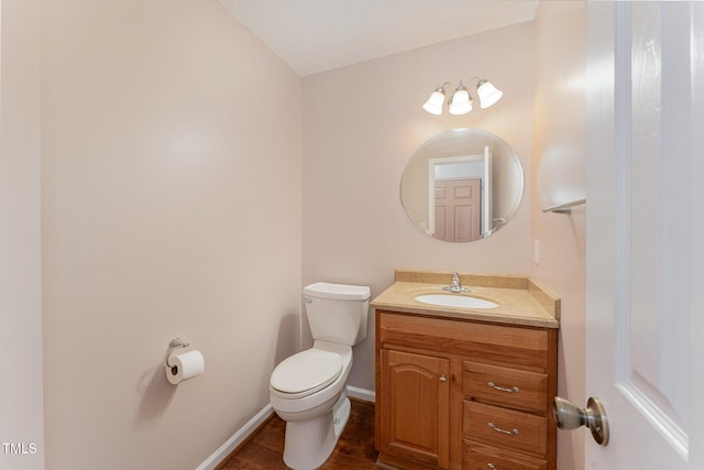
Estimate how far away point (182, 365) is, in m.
1.159
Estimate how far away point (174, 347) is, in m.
1.219
